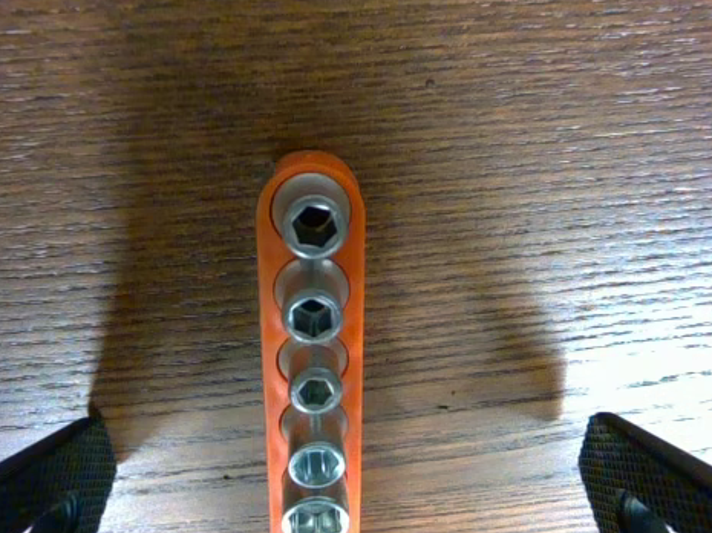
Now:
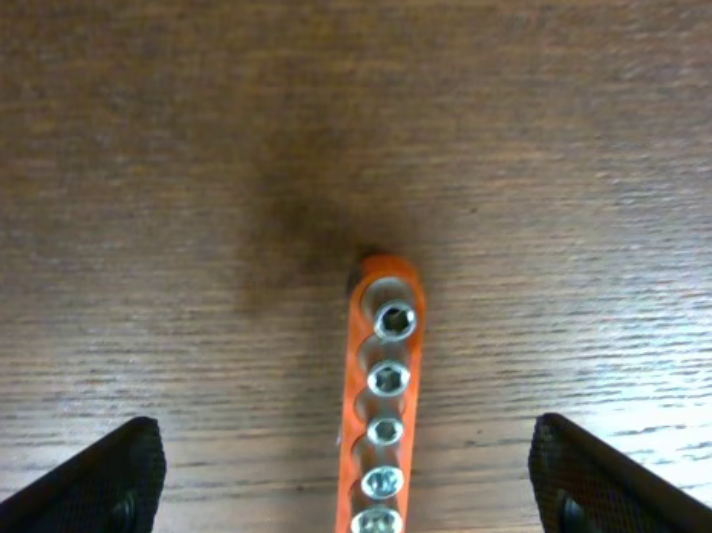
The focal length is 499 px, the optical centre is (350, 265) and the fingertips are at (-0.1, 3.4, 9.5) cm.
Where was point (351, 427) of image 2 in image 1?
[276, 393]
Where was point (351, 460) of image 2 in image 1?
[280, 437]
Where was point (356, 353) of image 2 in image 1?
[271, 288]
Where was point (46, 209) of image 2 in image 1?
out of view
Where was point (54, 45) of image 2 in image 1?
out of view
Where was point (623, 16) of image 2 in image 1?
out of view
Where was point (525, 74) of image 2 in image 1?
out of view
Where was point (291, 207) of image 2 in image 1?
[171, 84]
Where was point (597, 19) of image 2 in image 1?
out of view
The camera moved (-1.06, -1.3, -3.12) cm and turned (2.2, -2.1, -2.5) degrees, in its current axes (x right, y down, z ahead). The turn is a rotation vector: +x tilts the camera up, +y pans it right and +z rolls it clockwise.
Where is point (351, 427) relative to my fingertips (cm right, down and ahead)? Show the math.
In image 1: (276, 393)
Lens distortion: small
Without the rotation = (276, 393) rotated by (-2.2, 2.1, 2.5) degrees = (288, 410)
Shift in x = 288 − 351 = -63 px
Pixels from centre = 288 − 350 = -62 px
Depth = (focal length × move right − pixels from centre × move ahead) / shift = (499 × (-1.06) − (-62) × (-3.12)) / (-63) = (-528.94 − 193.44) / (-63) = -722.38 / (-63) = 11.5 cm
Right of the camera = (x − centre x) × depth / focal length = (351 − 350) × 11.5 / 499 = 0.0 cm
Down from the camera = (y − centre y) × depth / focal length = (427 − 265) × 11.5 / 499 = 3.7 cm
From the fingertips = (right, down, depth) − fingertips = (0.0, 3.7, 11.5) − (-0.1, 3.4, 9.5) = (0.1, 0.3, 2.0) cm
If I closed now, would that point be between the fingertips? no
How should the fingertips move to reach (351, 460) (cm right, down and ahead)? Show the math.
In image 1: (280, 437)
Lens distortion: small
Without the rotation = (280, 437) rotated by (-2.2, 2.1, 2.5) degrees = (290, 455)
Shift in x = 290 − 351 = -61 px
Pixels from centre = 290 − 350 = -60 px
Depth = (focal length × move right − pixels from centre × move ahead) / shift = (499 × (-1.06) − (-60) × (-3.12)) / (-61) = (-528.94 − 187.2) / (-61) = -716.14 / (-61) = 11.7 cm
Right of the camera = (x − centre x) × depth / focal length = (351 − 350) × 11.7 / 499 = 0.0 cm
Down from the camera = (y − centre y) × depth / focal length = (460 − 265) × 11.7 / 499 = 4.6 cm
From the fingertips = (right, down, depth) − fingertips = (0.0, 4.6, 11.7) − (-0.1, 3.4, 9.5) = (0.1, 1.2, 2.2) cm
If I closed now, would that point be between the fingertips? no
